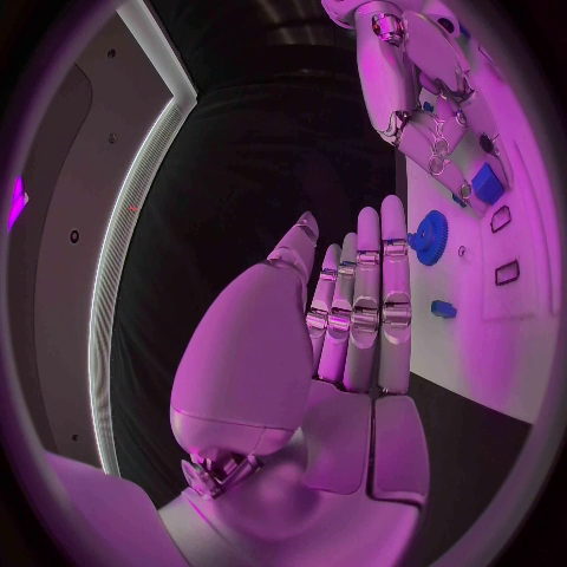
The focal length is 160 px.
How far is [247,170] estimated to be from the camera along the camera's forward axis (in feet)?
2.322

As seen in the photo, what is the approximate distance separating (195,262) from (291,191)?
516 mm

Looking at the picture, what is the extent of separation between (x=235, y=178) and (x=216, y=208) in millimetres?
151

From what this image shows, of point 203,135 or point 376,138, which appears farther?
point 203,135

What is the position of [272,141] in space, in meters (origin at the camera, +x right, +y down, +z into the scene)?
(-0.073, -0.594, 0.710)

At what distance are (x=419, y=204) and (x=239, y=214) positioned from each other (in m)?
0.668

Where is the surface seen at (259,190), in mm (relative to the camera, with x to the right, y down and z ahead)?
(-123, -342, 685)

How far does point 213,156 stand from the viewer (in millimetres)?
761

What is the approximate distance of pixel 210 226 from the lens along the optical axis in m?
0.703

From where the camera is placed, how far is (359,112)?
2.190ft

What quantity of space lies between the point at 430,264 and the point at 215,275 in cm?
71.6

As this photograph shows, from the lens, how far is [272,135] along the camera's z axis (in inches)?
28.14

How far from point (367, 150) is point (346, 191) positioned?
25.9cm

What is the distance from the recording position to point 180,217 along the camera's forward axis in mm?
746

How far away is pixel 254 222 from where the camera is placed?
2.195 feet

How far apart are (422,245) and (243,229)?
0.642 m

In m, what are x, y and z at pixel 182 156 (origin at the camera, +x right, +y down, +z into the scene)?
(-0.700, -0.689, 0.821)

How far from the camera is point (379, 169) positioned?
61.2cm

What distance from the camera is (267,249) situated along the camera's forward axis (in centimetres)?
64.4
